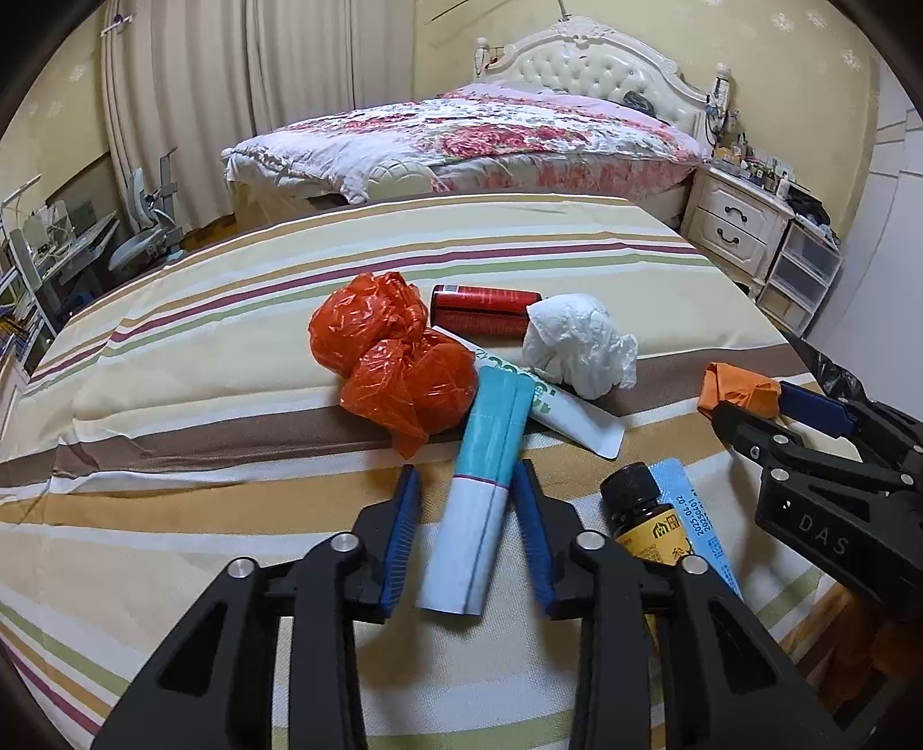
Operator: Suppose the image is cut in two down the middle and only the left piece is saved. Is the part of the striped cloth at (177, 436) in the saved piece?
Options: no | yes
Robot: yes
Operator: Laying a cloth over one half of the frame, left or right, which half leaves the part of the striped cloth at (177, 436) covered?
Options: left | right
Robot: left
